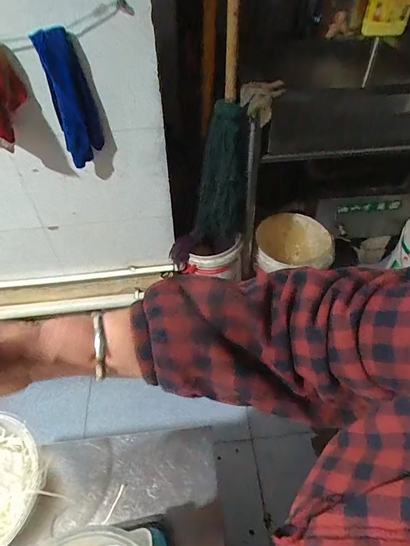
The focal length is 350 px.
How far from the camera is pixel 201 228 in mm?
1344

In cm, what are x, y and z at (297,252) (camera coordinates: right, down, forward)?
(43.7, -9.5, 167.6)

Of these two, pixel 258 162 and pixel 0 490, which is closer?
pixel 0 490

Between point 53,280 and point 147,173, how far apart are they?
56.9 cm

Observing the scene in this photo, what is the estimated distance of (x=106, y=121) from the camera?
0.907m

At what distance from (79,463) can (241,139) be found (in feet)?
3.130

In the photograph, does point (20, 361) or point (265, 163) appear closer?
point (20, 361)

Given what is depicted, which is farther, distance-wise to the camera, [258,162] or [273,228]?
[273,228]

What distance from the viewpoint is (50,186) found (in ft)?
3.329

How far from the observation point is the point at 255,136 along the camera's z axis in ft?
3.539

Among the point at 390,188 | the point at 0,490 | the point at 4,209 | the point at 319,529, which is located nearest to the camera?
the point at 319,529

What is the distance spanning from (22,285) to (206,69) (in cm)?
96.3

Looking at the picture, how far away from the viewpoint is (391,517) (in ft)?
0.656

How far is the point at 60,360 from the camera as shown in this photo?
27.2 cm

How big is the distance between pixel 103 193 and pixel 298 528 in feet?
3.236

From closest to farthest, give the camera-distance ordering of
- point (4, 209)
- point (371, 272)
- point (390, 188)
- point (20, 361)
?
1. point (20, 361)
2. point (371, 272)
3. point (4, 209)
4. point (390, 188)

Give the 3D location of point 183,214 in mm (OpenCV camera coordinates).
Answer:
(-80, -215, 1298)

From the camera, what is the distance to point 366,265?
1.873 m

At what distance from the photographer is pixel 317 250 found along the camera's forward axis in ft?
5.423

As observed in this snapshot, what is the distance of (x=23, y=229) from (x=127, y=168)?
1.307 feet

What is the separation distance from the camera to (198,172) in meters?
1.212

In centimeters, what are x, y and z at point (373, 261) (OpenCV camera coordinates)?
(88.6, -5.9, 186.2)
